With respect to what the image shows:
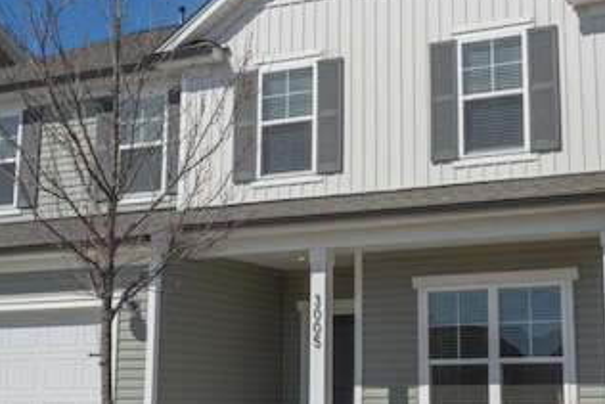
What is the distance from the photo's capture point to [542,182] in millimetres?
11809

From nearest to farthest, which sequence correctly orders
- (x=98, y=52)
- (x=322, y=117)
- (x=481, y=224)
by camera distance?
(x=481, y=224)
(x=322, y=117)
(x=98, y=52)

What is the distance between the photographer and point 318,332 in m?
12.3

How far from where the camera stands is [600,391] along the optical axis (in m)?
11.8

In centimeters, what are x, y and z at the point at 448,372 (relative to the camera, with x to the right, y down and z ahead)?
(179, 208, 1274)

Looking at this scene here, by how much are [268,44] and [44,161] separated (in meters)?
3.96

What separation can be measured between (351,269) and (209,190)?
2.49 meters

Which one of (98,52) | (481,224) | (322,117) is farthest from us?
(98,52)

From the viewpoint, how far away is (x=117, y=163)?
7.86m

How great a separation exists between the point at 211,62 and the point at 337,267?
3.46 metres

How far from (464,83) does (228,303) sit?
4542mm

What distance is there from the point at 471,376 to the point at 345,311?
2.88 meters

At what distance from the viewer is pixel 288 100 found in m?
14.1

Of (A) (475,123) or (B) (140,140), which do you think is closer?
(A) (475,123)

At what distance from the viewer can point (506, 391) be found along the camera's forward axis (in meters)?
12.3

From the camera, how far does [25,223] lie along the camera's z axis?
15.8 metres

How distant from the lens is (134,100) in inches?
345

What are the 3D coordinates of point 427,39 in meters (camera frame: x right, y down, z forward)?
(1.61, -2.09, 13.33)

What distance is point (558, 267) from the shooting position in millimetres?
12305

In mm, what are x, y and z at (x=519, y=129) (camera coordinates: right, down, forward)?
(2623, -878, 12534)

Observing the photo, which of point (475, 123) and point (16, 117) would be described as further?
point (16, 117)

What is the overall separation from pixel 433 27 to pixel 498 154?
1930 millimetres
